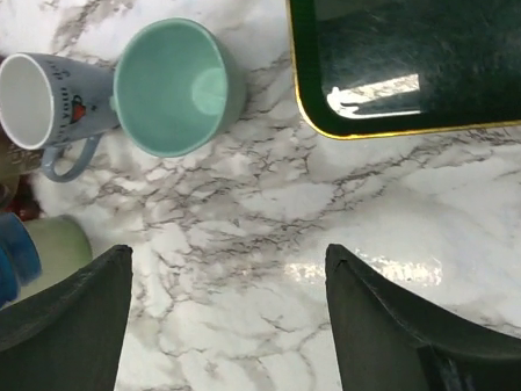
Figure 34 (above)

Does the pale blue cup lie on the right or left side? left
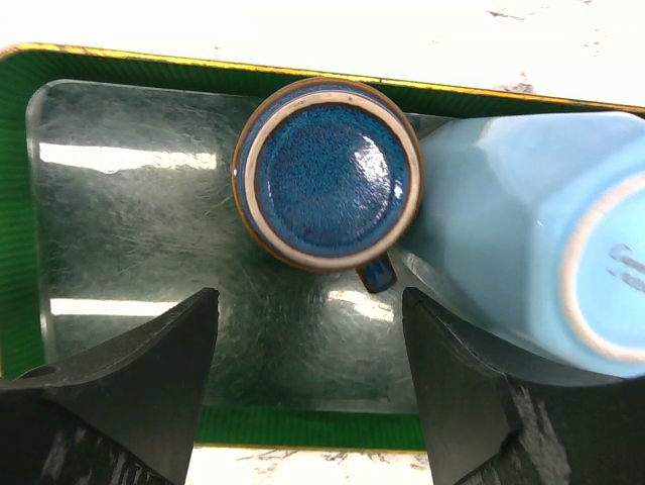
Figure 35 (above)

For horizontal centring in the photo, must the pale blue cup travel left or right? left
